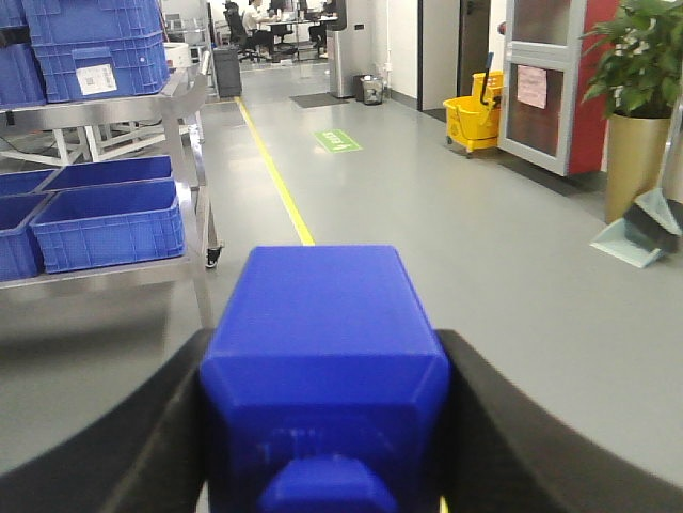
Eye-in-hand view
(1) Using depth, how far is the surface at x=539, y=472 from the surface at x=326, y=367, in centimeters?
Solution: 3.7
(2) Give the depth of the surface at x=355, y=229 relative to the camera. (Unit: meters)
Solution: 2.691
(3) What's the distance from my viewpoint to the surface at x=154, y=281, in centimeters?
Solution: 159.3
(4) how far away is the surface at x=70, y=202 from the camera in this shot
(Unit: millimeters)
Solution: 1821
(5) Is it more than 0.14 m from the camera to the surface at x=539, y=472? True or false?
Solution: false
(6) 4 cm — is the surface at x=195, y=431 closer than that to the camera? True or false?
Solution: false
